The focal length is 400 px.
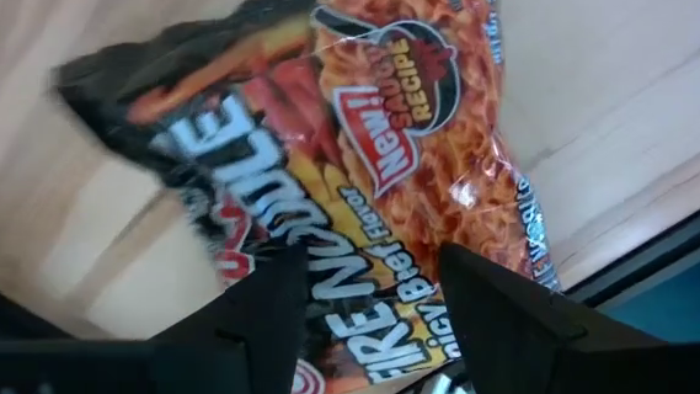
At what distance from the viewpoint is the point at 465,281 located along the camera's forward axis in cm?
9.0

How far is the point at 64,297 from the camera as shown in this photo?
0.177 metres

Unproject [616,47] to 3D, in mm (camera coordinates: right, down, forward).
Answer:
(82, -46, 123)

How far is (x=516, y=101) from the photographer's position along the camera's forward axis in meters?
0.132

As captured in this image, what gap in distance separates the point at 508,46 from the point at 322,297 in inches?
3.71

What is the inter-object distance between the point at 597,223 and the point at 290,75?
13.2 cm

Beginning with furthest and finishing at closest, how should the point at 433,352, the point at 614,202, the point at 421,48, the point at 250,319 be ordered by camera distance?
the point at 614,202 > the point at 433,352 > the point at 421,48 > the point at 250,319

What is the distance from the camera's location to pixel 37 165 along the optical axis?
146mm

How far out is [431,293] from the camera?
0.110 meters

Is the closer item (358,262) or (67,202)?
(358,262)

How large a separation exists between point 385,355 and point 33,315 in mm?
171

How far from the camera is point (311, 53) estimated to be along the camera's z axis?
0.091 m

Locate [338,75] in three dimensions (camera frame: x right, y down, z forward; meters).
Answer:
(-0.003, -0.028, 0.091)

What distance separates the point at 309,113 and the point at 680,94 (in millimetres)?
123

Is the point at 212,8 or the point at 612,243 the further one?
the point at 612,243

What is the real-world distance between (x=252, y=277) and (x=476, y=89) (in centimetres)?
7.0

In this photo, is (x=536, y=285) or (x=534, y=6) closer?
(x=536, y=285)

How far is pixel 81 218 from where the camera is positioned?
6.21 inches

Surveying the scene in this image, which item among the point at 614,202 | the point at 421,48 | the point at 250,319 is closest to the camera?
the point at 250,319

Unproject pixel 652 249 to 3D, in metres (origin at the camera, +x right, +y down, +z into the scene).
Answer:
(0.112, 0.019, 0.150)

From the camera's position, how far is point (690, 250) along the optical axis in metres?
0.149

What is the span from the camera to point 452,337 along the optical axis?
0.376 feet

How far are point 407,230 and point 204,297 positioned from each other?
11.2 centimetres
